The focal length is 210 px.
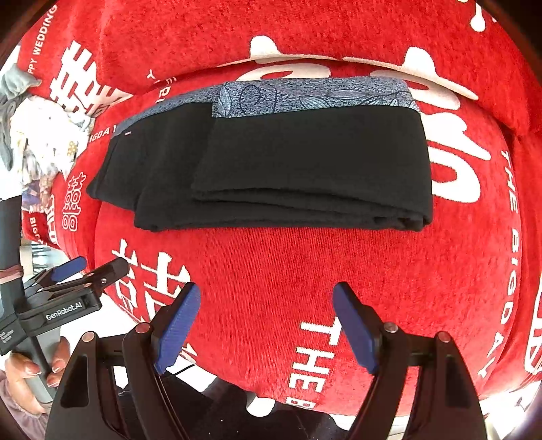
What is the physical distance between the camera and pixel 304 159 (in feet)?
0.52

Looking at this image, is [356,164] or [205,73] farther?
[205,73]

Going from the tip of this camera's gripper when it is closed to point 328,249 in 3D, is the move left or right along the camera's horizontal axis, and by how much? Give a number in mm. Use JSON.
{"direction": "right", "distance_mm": 56}

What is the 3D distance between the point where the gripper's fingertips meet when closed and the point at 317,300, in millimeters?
77

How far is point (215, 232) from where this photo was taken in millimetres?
224

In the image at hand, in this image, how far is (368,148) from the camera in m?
0.14

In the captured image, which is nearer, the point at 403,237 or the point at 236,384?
the point at 403,237

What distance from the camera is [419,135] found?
0.13 meters

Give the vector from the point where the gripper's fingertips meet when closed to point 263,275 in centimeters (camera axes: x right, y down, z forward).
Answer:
(-0.4, 0.7, 7.3)

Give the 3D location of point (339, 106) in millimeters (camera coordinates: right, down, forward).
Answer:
(67, -112, 157)

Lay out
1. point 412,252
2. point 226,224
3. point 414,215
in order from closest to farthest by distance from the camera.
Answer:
1. point 414,215
2. point 412,252
3. point 226,224

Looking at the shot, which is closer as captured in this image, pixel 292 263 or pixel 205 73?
pixel 292 263

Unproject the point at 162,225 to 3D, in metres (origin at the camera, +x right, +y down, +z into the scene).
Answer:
(-0.124, -0.006, 0.230)

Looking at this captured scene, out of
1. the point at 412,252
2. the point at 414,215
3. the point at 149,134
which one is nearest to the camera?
the point at 414,215

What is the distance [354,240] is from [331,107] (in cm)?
12.4

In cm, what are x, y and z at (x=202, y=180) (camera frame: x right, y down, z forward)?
(-6.0, -4.8, 19.0)

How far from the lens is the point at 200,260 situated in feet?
0.75

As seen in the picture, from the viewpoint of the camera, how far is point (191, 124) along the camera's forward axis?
0.781ft

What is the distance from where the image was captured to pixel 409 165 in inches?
5.05

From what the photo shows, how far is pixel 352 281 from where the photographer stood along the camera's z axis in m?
0.17

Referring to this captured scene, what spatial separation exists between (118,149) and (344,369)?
0.49 meters

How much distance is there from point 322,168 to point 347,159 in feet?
0.07

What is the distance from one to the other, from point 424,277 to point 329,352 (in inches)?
4.64

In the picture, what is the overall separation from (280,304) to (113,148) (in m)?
0.43

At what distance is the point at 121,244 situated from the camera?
29.0cm

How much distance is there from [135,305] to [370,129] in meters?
0.40

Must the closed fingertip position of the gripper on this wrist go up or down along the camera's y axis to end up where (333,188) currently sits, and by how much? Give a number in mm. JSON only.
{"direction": "up", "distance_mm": 67}
